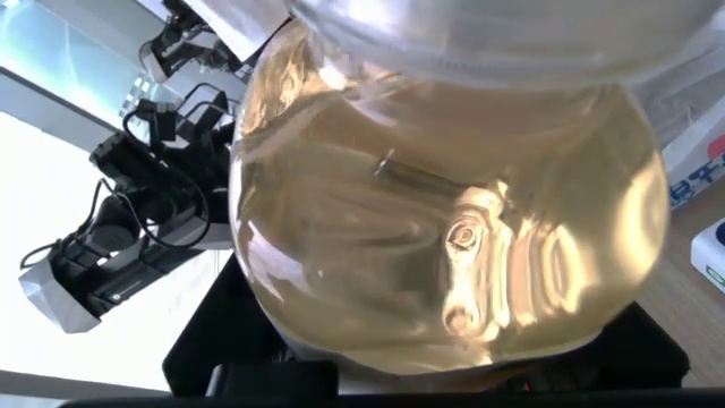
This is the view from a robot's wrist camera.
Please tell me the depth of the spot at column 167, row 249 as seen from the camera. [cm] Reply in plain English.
Along the camera's viewing axis, the spot at column 167, row 249 is 61.3 cm out.

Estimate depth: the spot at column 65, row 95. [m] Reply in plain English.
The camera sees the spot at column 65, row 95 at a depth of 3.321 m.

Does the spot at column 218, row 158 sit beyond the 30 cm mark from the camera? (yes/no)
yes

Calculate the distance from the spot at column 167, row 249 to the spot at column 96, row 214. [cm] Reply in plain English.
The real-world distance between the spot at column 167, row 249 and the spot at column 96, row 214 is approximately 11.7 cm.

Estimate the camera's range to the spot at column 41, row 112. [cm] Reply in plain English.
The camera sees the spot at column 41, row 112 at a depth of 301.1 cm.

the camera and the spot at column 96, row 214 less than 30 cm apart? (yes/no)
no

